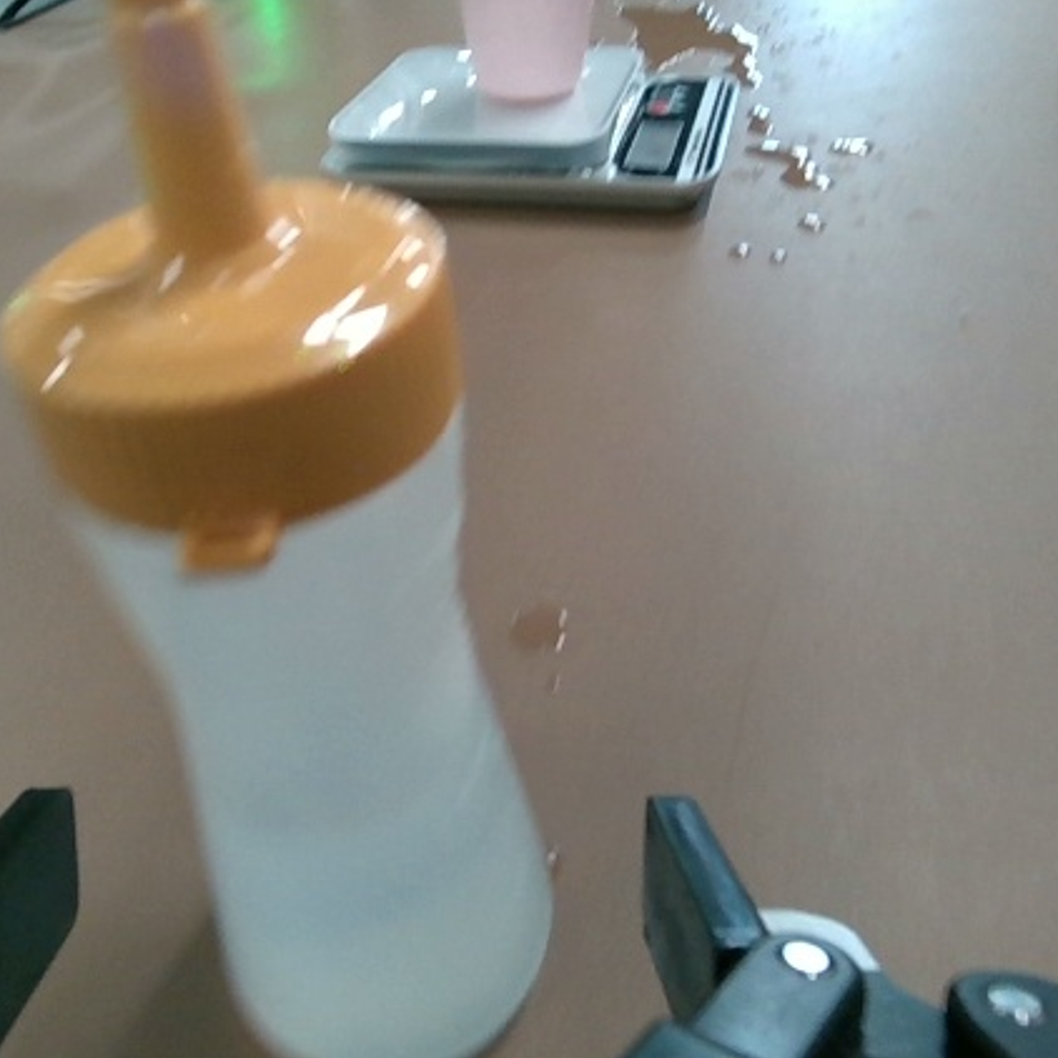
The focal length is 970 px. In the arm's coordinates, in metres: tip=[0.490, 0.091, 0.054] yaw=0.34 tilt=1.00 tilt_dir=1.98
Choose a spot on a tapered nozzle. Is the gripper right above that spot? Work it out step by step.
Tapered nozzle: pixel (164, 46)
Spot straight below the gripper: (368, 816)
Gap right in the picture ≈ 0.004 m
Gap up in the picture ≈ -0.006 m, ignoring height (the point only appears above the landing spot because of the viewpoint)
Picture right, in the arm's axes = (cos(yaw), sin(yaw)) = (cos(0.34), sin(0.34)) = (0.943, 0.333)
Picture up, in the arm's axes = (-sin(yaw), cos(yaw)) = (-0.333, 0.943)
Move = gap right × picture right + gap up × picture up = 0.004 × (0.943, 0.333) + (-0.006) × (-0.333, 0.943) = (0.006, -0.004) m
Goal = tip + move = (0.490, 0.091) + (0.006, -0.004) = (0.496, 0.087) m
Length of the move = √(0.006² + (-0.004)²) = 0.007 m
Lined up (within 0.02 m)? 0.007 < 0.02, so yes
